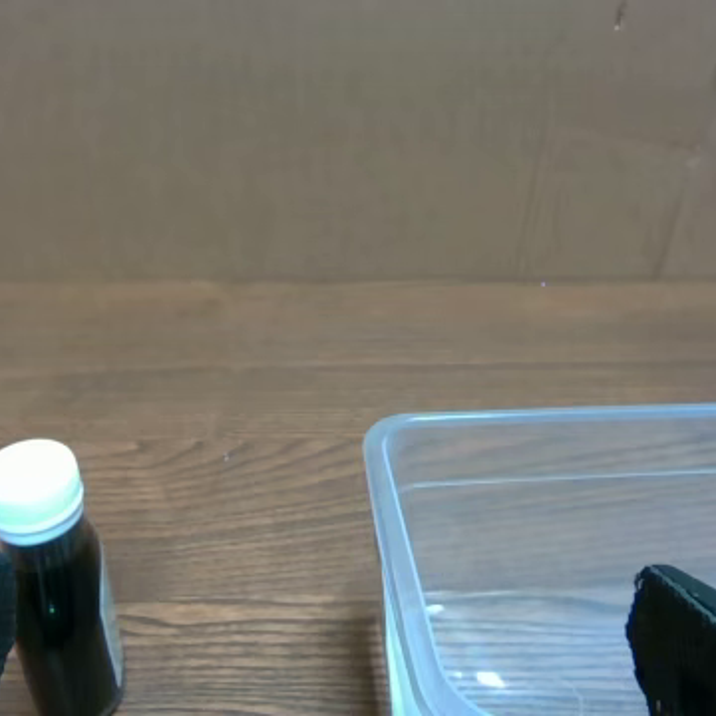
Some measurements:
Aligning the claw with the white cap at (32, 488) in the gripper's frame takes 3.5 in left and 2.0 in down.
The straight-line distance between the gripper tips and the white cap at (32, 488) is 5.4 in.
